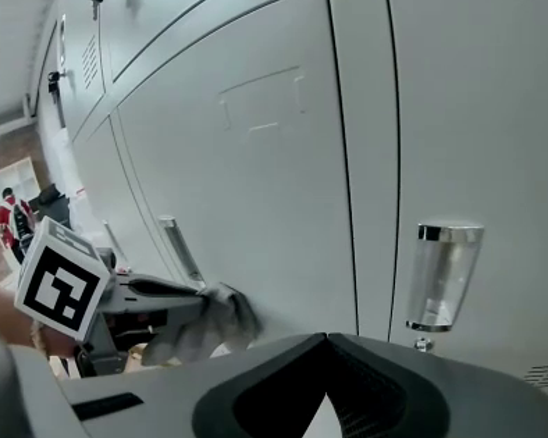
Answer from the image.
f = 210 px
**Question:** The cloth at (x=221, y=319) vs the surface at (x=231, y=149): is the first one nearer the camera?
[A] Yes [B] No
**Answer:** [B]

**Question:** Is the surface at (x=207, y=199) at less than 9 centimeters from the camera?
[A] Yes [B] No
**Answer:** [B]

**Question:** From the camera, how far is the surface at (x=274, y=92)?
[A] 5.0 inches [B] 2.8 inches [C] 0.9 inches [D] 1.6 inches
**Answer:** [A]

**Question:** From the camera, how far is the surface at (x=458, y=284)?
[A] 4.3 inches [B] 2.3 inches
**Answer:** [A]

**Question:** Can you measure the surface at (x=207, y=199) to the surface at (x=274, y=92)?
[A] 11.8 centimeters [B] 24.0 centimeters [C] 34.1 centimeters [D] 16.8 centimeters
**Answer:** [A]

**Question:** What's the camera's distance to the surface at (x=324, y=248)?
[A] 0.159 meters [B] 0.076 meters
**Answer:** [A]

